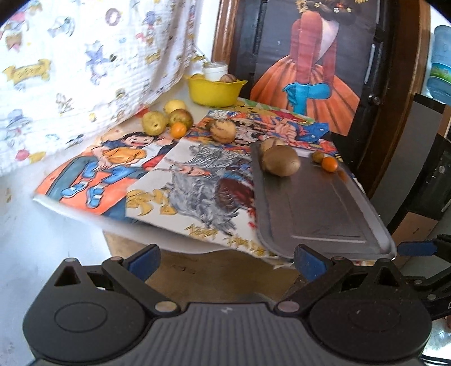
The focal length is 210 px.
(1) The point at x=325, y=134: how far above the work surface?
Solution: Approx. 4.1cm.
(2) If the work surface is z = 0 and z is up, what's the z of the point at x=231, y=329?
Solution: Approx. 8.1cm.
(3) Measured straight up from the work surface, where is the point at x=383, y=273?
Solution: Approx. 8.1cm.
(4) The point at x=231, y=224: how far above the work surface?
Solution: Approx. 0.0cm.
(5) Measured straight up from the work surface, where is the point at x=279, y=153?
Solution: Approx. 3.4cm.
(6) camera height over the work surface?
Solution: Approx. 13.8cm.
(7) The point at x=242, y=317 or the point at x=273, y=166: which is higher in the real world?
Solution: The point at x=242, y=317.
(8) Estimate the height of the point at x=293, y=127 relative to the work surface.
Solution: Approx. 3.5cm.
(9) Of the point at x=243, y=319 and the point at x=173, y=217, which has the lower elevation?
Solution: The point at x=173, y=217.
